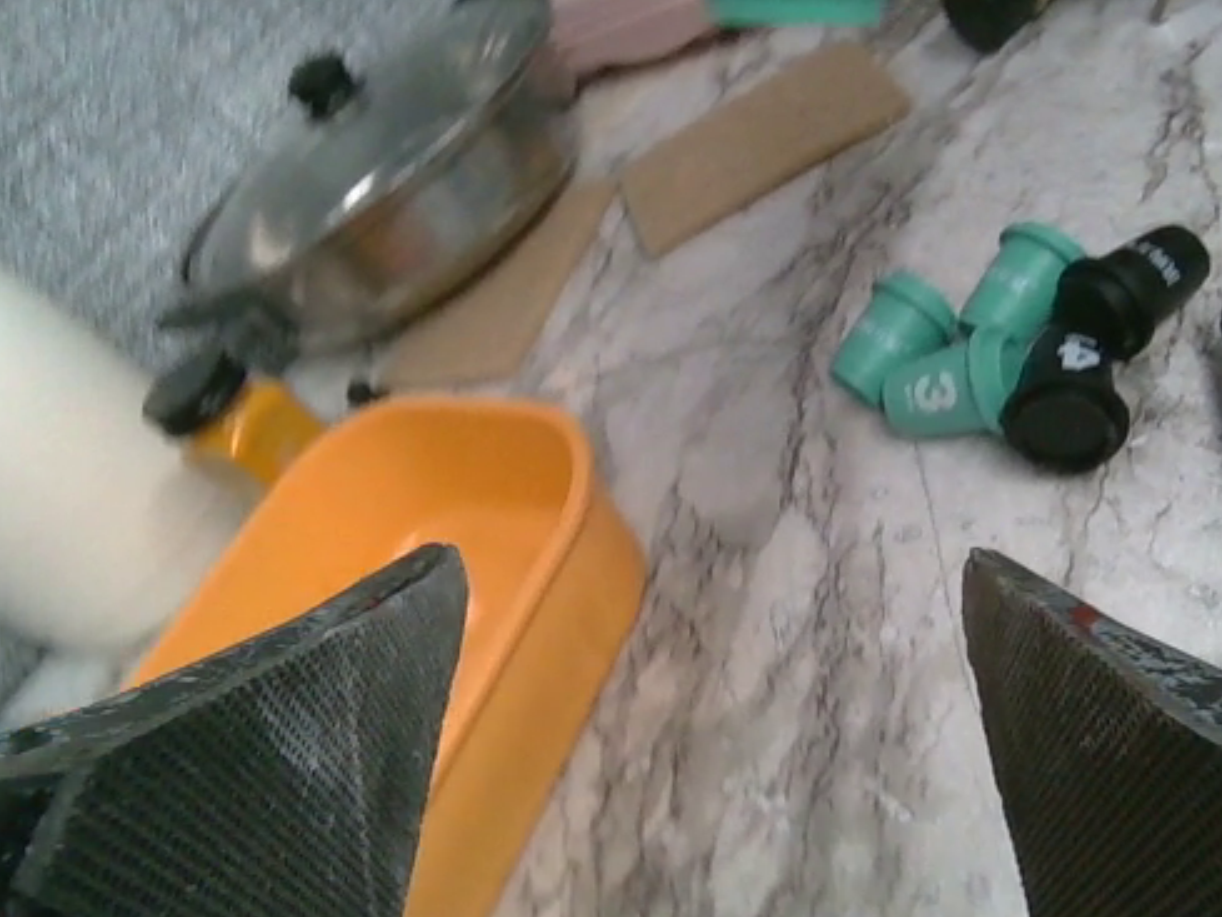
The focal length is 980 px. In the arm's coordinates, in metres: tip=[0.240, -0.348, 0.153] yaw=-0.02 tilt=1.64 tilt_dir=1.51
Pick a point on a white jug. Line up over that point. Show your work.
White jug: pixel (66, 520)
Spot straight below the gripper: (958, 892)
Error right in the image ≈ -0.355 m
Error up in the image ≈ 0.193 m
Image right, in the arm's axes = (cos(yaw), sin(yaw)) = (cos(-0.02), sin(-0.02)) = (1.000, -0.020)
Image up, in the arm's axes = (-sin(yaw), cos(yaw)) = (0.020, 1.000)
Move = error right × image right + error up × image up = -0.355 × (1.000, -0.020) + 0.193 × (0.020, 1.000) = (-0.351, 0.200) m
Target = tip + move = (0.240, -0.348) + (-0.351, 0.200) = (-0.111, -0.148) m
Distance to move = √((-0.351)² + 0.200²) = 0.404 m
Lined up already (within 0.02 m)? 0.404 ≥ 0.02, so no
